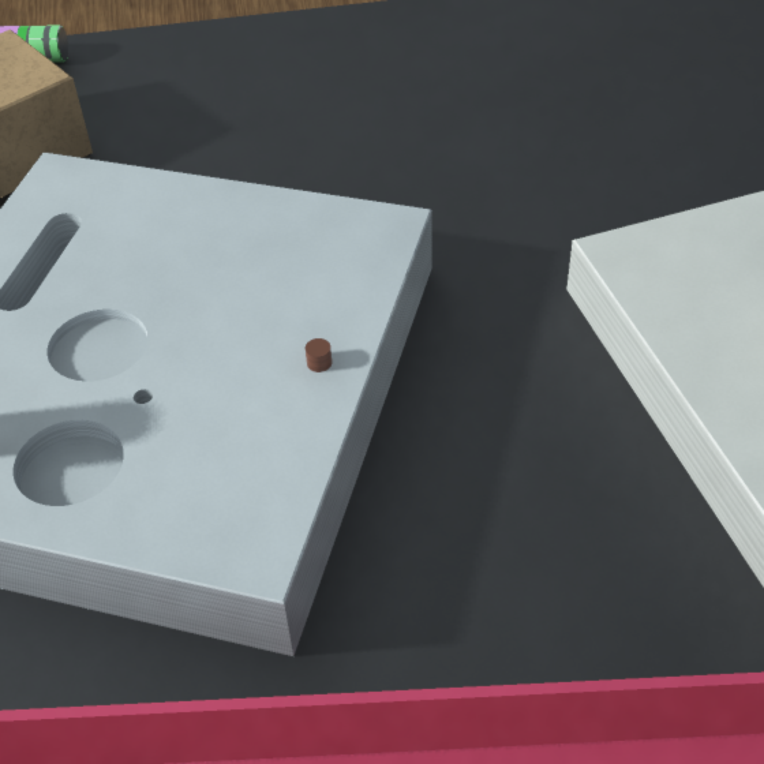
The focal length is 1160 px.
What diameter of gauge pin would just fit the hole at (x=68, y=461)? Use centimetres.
3cm
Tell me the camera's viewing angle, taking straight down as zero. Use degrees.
42 deg
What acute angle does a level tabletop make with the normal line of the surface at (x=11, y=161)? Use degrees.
0 deg
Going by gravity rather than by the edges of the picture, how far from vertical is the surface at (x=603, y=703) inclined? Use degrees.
0 deg
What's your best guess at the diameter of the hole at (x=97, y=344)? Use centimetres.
3cm
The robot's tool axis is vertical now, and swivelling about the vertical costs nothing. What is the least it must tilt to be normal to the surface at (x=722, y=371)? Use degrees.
0 deg
